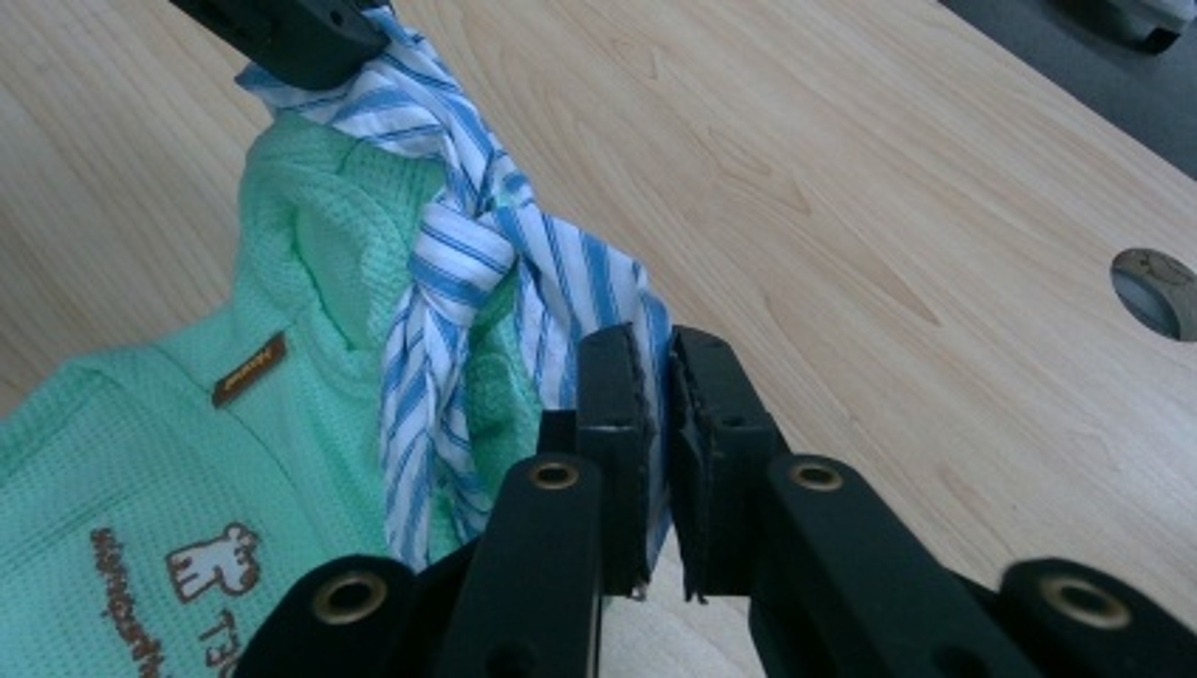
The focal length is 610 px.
breadth of the knot: 15 millimetres
the green cloth at x=182, y=501 depth from viewpoint: 188 millimetres
distance the striped cloth at x=402, y=105 to the knot at x=464, y=258: 35 millimetres
